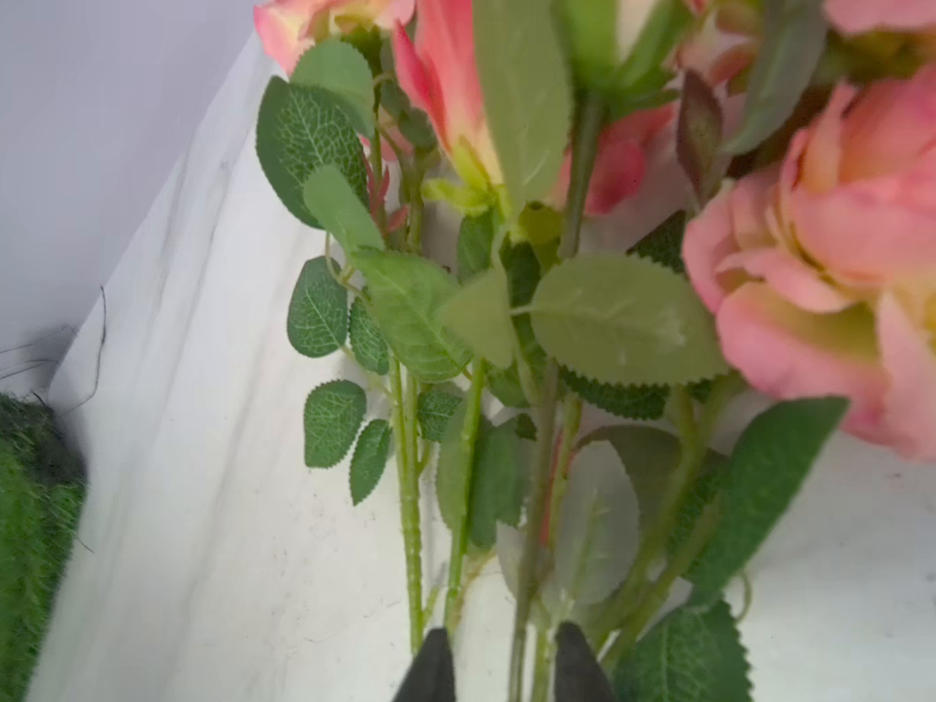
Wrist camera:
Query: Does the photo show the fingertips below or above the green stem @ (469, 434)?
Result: Below.
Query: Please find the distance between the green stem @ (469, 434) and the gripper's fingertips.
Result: 73 millimetres.
